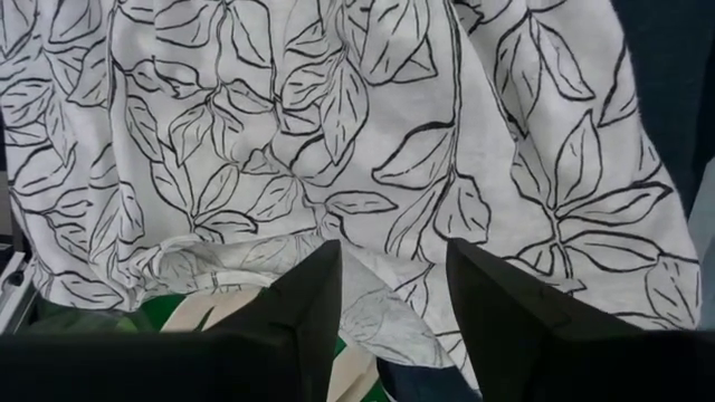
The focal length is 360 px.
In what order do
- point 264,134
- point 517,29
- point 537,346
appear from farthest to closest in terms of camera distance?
point 264,134 > point 517,29 > point 537,346

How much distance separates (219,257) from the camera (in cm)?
25.5

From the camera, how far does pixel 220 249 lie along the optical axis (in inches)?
10.04

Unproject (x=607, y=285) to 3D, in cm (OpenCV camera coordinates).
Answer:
(12.1, 4.0, 17.3)

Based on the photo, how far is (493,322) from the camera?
3.04 inches

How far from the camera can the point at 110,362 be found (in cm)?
3.4

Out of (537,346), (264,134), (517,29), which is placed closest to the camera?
(537,346)

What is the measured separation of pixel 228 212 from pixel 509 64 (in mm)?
195

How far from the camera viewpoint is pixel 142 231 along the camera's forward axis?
0.806 feet

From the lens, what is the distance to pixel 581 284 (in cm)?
17.6

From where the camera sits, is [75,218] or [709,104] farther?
[75,218]

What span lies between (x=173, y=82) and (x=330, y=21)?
0.365 feet

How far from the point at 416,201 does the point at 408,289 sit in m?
0.050

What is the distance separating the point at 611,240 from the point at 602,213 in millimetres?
14

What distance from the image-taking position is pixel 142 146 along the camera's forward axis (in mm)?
235

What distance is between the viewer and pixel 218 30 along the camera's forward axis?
208mm

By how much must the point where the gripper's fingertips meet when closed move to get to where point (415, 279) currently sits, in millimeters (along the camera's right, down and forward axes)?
(19, 21, 75)

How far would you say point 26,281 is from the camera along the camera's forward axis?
253 mm

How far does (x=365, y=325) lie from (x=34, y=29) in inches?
10.39

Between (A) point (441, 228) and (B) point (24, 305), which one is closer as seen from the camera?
(A) point (441, 228)

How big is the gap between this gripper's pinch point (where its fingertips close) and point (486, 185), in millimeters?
68

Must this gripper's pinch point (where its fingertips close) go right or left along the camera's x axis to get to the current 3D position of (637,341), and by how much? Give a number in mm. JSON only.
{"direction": "right", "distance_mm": 24}

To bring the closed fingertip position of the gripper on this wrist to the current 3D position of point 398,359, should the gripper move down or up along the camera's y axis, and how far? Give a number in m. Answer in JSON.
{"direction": "down", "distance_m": 0.071}

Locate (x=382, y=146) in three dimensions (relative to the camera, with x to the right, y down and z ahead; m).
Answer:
(0.012, -0.024, 0.161)

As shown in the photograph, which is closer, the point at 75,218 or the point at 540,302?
the point at 540,302

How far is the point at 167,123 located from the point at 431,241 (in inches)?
7.19

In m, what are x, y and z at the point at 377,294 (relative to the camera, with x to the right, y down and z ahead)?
(0.012, 0.052, 0.203)
